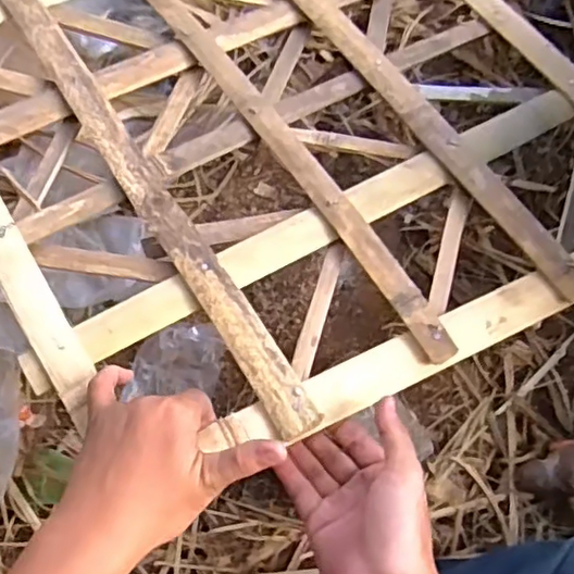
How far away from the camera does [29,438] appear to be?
1.814 feet

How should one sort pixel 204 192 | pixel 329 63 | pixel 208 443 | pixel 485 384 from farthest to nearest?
pixel 329 63 > pixel 204 192 > pixel 485 384 > pixel 208 443

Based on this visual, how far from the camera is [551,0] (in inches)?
27.78

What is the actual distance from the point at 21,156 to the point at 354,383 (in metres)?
0.386

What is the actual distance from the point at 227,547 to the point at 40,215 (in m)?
0.302

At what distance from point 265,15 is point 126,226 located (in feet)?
0.801

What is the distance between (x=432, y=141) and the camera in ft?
1.882

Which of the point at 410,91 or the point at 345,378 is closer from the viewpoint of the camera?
the point at 345,378

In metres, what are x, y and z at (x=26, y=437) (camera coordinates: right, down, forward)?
(-0.220, 0.128, 0.552)

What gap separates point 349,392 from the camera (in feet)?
1.521

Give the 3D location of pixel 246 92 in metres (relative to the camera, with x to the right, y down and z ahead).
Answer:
(-0.036, -0.164, 0.592)

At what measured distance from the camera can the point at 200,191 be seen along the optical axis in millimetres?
638

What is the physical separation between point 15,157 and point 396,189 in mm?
350

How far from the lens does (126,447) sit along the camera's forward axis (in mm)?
381

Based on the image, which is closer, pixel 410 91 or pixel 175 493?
pixel 175 493

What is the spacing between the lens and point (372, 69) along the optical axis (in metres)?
0.610

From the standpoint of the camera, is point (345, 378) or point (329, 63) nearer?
point (345, 378)

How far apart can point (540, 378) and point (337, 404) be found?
20.8 cm

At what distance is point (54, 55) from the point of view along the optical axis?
597 mm

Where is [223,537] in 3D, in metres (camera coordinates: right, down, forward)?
(-0.052, 0.202, 0.530)

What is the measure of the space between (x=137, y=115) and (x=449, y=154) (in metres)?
0.295

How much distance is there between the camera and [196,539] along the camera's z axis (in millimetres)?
528

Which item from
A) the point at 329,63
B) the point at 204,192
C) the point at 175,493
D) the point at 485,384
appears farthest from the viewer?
the point at 329,63
